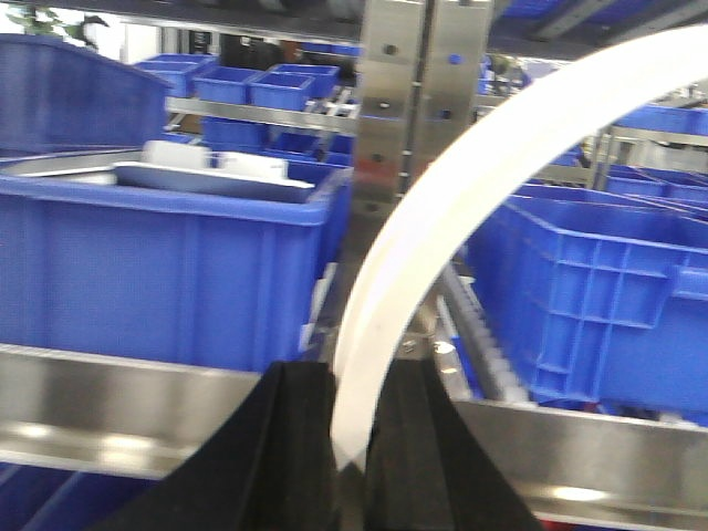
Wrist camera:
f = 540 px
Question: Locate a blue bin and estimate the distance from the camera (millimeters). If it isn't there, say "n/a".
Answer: [167, 267], 467 mm

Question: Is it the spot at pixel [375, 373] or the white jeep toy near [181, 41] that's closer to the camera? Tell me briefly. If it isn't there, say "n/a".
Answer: n/a

